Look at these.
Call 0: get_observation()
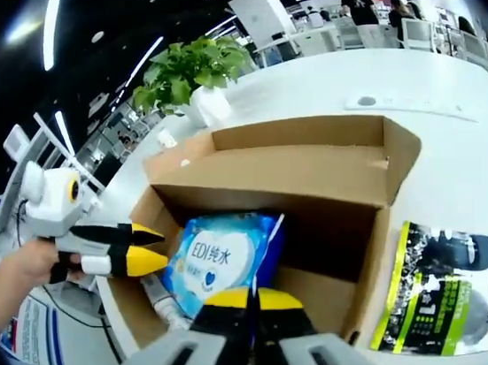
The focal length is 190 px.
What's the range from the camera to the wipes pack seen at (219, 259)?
roughly 149 millimetres
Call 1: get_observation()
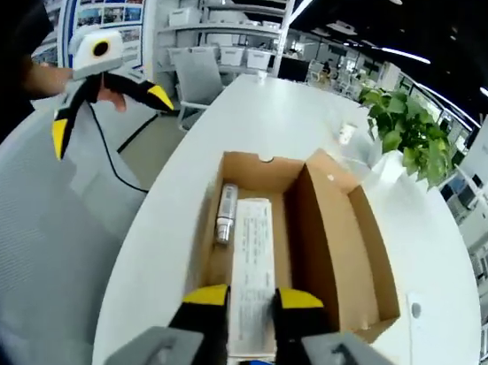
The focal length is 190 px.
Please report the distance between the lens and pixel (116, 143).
roughly 1611 millimetres
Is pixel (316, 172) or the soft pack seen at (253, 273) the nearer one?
the soft pack seen at (253, 273)
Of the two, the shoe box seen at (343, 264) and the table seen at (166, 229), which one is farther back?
the table
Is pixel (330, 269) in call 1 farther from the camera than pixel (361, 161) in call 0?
yes
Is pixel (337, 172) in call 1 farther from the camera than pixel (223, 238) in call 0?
yes
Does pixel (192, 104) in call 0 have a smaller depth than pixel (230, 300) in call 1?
no
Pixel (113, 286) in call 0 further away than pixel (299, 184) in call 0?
yes
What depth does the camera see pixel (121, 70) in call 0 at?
roughly 4030 millimetres
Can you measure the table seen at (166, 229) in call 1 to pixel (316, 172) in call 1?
roughly 290 millimetres
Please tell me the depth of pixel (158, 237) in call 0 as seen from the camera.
roughly 231 millimetres
